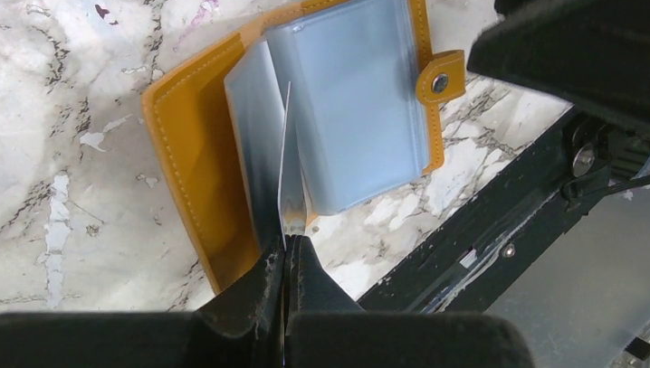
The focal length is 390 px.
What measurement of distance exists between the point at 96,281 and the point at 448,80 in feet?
0.601

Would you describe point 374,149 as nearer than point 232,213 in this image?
No

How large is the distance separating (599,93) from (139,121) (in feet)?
0.524

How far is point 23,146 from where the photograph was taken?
136 millimetres

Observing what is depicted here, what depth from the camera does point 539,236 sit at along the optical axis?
0.349m

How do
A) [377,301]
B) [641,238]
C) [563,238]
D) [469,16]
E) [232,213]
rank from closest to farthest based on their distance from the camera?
[232,213]
[469,16]
[377,301]
[563,238]
[641,238]

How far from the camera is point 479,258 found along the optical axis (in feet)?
1.030

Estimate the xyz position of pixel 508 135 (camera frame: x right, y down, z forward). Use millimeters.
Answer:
(129, -34, 280)

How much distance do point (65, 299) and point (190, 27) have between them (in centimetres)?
12.5

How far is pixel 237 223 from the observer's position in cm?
14.6

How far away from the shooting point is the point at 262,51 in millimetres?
158

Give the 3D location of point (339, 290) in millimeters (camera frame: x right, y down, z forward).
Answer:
(3, 25, 91)

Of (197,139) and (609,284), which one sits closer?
(197,139)

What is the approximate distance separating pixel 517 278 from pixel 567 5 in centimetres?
30.3

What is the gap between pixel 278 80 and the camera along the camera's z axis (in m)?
0.165

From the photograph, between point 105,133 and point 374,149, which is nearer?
point 105,133

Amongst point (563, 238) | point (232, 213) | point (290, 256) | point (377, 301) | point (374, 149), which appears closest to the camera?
point (290, 256)

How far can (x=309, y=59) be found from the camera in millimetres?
165

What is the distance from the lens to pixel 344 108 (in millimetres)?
183

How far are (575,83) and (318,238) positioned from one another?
0.143 meters

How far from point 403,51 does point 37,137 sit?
0.512ft

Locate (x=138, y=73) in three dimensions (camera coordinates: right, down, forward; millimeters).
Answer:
(-71, -42, 147)

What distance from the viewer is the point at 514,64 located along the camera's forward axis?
0.127 meters
